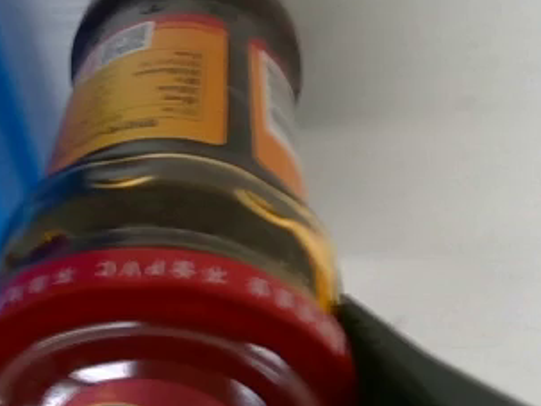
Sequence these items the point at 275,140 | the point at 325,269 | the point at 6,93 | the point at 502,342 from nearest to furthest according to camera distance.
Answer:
the point at 325,269 → the point at 275,140 → the point at 6,93 → the point at 502,342

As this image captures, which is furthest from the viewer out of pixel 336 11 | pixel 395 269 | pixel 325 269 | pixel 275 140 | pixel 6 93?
pixel 395 269

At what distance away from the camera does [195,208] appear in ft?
0.358

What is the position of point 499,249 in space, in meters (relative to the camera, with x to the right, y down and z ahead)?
(0.086, 0.018, 0.274)

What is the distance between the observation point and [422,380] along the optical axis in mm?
99

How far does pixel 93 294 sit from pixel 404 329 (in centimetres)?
22.5

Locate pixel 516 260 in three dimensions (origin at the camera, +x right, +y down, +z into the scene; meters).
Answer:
(0.094, 0.022, 0.278)

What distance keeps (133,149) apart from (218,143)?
1.6 centimetres

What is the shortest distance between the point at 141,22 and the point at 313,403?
100 mm

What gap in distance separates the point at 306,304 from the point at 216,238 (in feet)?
0.054

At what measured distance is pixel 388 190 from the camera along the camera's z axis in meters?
0.254

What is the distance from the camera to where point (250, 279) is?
100mm

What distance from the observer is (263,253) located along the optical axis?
108mm

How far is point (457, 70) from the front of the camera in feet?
0.743

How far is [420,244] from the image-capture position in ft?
0.887

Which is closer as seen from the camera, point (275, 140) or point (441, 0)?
point (275, 140)

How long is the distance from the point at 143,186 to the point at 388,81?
0.439ft

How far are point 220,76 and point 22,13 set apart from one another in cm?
9.0

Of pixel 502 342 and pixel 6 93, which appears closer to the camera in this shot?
pixel 6 93

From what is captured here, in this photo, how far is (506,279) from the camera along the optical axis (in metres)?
0.284

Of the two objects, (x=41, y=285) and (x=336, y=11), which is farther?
(x=336, y=11)

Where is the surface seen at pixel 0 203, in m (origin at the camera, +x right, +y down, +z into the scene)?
(-0.074, 0.000, 0.187)

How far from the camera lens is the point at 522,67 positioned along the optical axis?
0.227 metres
